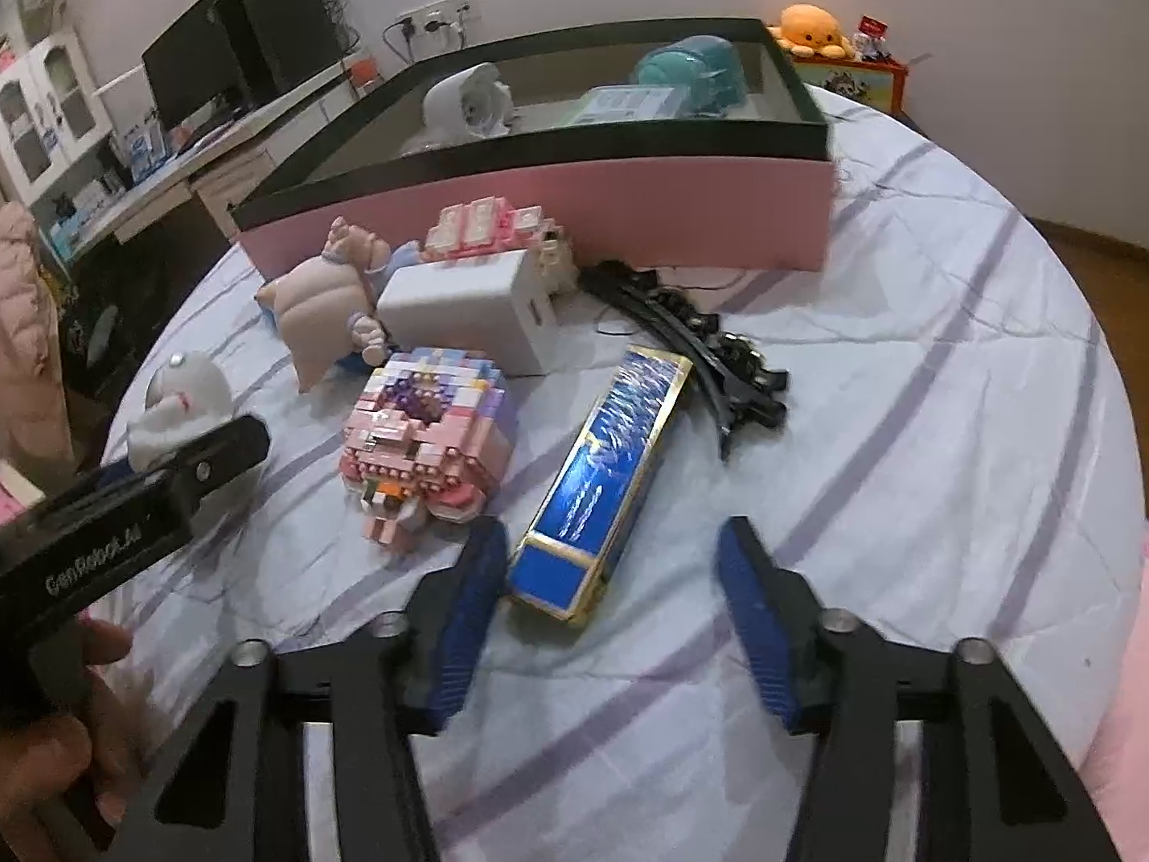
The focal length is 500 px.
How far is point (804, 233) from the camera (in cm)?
15.9
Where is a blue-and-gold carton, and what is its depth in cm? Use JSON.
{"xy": [572, 545], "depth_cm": 11.0}
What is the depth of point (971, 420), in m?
0.120
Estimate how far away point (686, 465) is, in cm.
13.0
